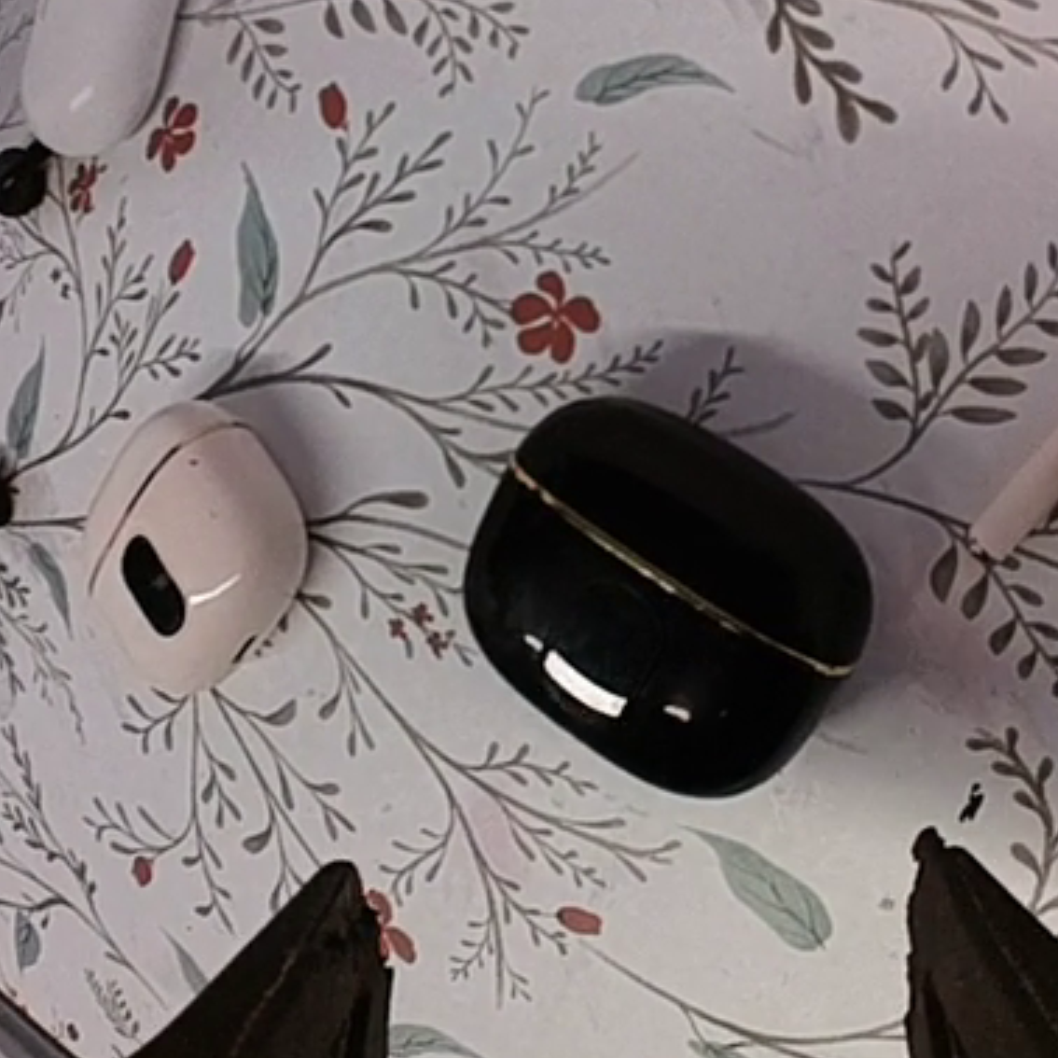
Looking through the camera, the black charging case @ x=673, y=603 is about 111 mm away.
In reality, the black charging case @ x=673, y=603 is 50 mm wide.
